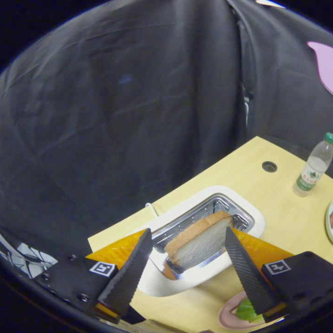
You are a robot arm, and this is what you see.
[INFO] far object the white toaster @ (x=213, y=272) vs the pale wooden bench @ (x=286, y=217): pale wooden bench
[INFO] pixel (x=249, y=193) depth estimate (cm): 37.5
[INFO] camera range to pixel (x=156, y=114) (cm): 52.4
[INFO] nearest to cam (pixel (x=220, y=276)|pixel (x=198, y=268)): pixel (x=198, y=268)
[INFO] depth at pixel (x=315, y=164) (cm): 22.8
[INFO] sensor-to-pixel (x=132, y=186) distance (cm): 64.5
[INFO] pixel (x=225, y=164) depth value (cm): 48.7
